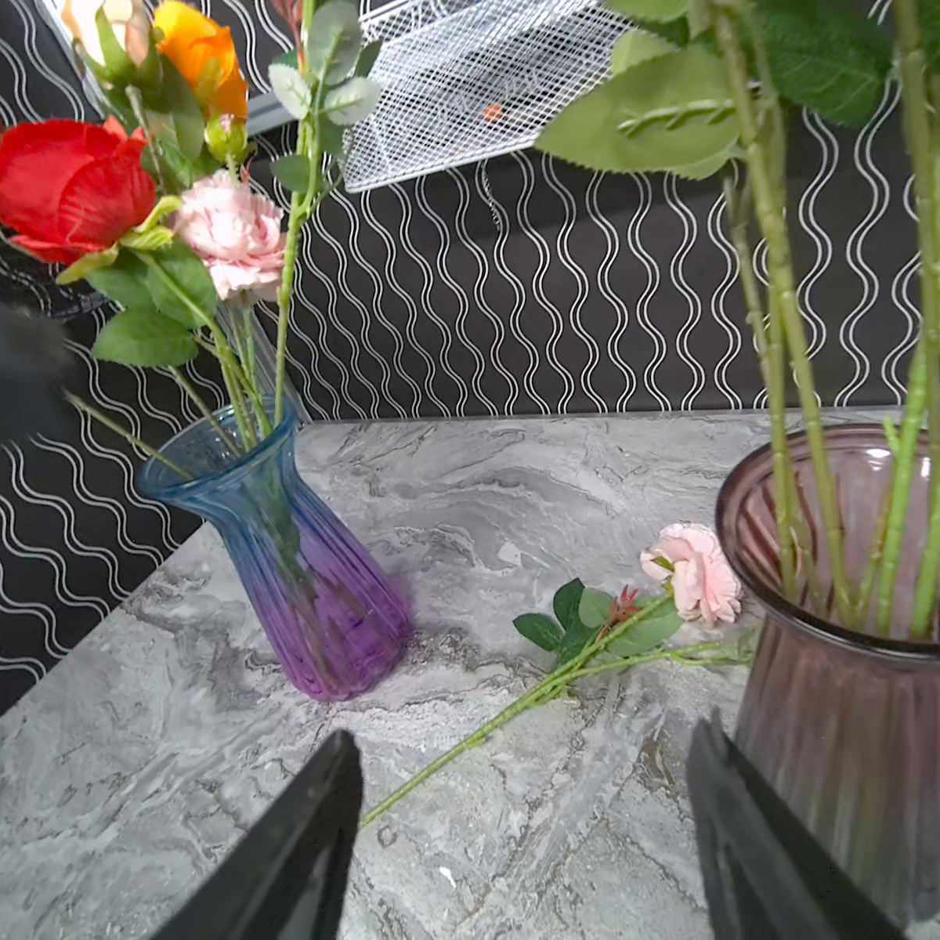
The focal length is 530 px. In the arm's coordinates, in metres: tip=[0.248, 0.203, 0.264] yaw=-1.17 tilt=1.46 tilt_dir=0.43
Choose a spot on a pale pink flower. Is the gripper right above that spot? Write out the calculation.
Pale pink flower: at (704, 582)
Spot straight below the gripper: below the image
Offset right in the image ≈ 0.083 m
Offset up in the image ≈ 0.218 m
Image right, in the arm's axes = (cos(yaw), sin(yaw)) = (cos(-1.17), sin(-1.17)) = (0.390, -0.921)
Image up, in the arm's axes = (-sin(yaw), cos(yaw)) = (0.921, 0.390)
Move = offset right * image right + offset up * image up = 0.083 * (0.390, -0.921) + 0.218 * (0.921, 0.390) = (0.233, 0.009) m
Target = tip + move = (0.248, 0.203) + (0.233, 0.009) = (0.481, 0.212) m
Distance to move = sqrt(0.233^2 + 0.009^2) = 0.233 m
Lined up (within 0.02 m)? 0.233 >= 0.02, so no
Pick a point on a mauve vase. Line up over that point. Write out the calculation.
Mauve vase: at (328, 609)
Spot straight below the gripper: below the image
Offset right in the image ≈ -0.191 m
Offset up in the image ≈ 0.219 m
Image right, in the arm's axes = (cos(yaw), sin(yaw)) = (cos(-1.17), sin(-1.17)) = (0.390, -0.921)
Image up, in the arm's axes = (-sin(yaw), cos(yaw)) = (0.921, 0.390)
Move = offset right * image right + offset up * image up = -0.191 * (0.390, -0.921) + 0.219 * (0.921, 0.390) = (0.127, 0.261) m
Target = tip + move = (0.248, 0.203) + (0.127, 0.261) = (0.375, 0.464) m
Distance to move = sqrt(0.127^2 + 0.261^2) = 0.290 m
Lined up already (within 0.02 m)? 0.290 >= 0.02, so no
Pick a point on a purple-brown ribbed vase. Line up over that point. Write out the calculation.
Purple-brown ribbed vase: at (851, 713)
Spot straight below the gripper: below the image
Offset right in the image ≈ 0.091 m
Offset up in the image ≈ 0.051 m
Image right, in the arm's axes = (cos(yaw), sin(yaw)) = (cos(-1.17), sin(-1.17)) = (0.390, -0.921)
Image up, in the arm's axes = (-sin(yaw), cos(yaw)) = (0.921, 0.390)
Move = offset right * image right + offset up * image up = 0.091 * (0.390, -0.921) + 0.051 * (0.921, 0.390) = (0.082, -0.064) m
Target = tip + move = (0.248, 0.203) + (0.082, -0.064) = (0.330, 0.139) m
Distance to move = sqrt(0.082^2 + (-0.064)^2) = 0.104 m
Lined up already (within 0.02 m)? 0.104 >= 0.02, so no
